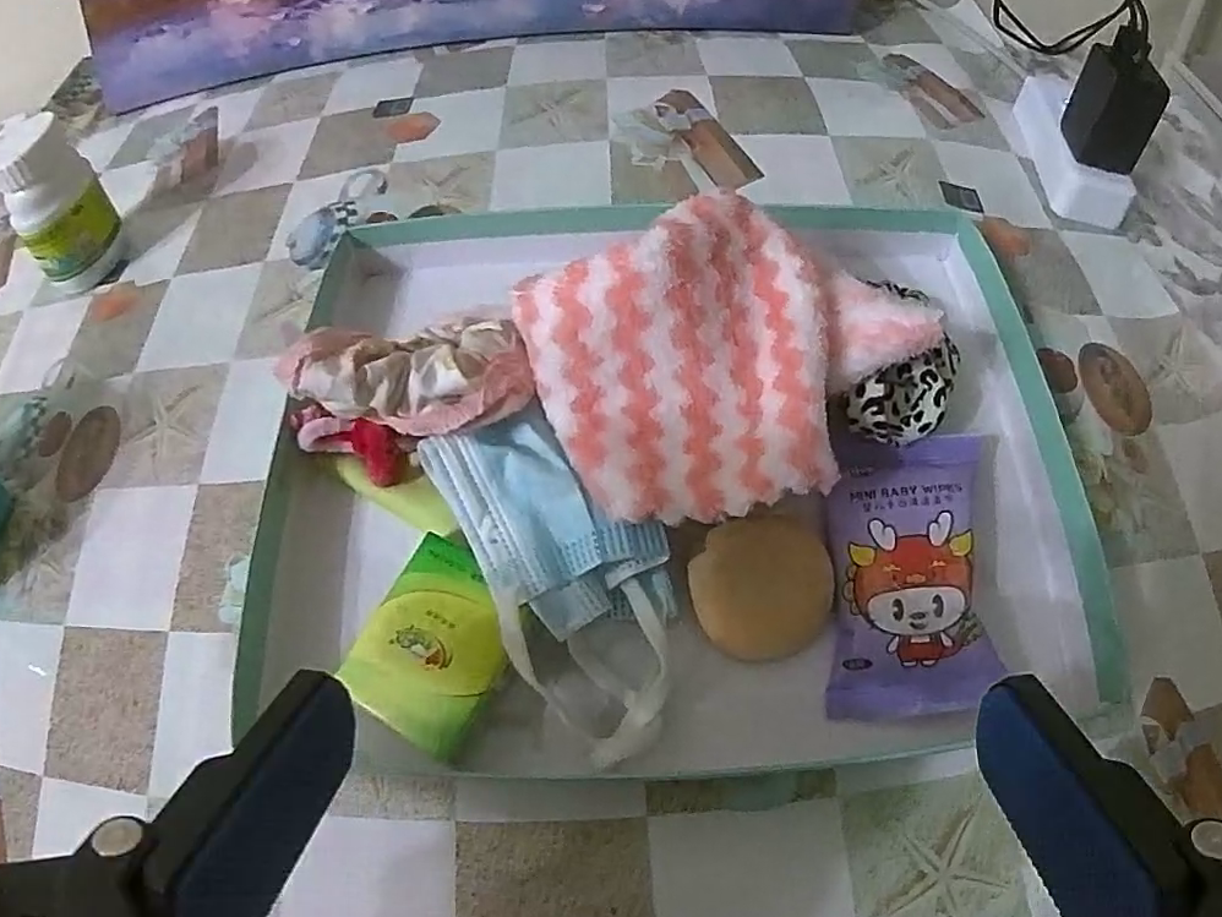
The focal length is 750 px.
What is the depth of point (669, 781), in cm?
22.8
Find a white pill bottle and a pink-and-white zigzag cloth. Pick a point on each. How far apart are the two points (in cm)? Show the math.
White pill bottle: pixel (64, 214), depth ≈ 30.4 cm
Pink-and-white zigzag cloth: pixel (689, 353), depth ≈ 23.5 cm
Gap across the image ≈ 35.3 cm
Depth gap = 30.4 − 23.5 = 6.9 cm
Total distance = √(gap across the image² + depth gap²) = √(35.3² + 6.9²) = 36.0 cm
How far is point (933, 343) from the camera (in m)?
0.239
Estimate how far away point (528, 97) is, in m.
0.418
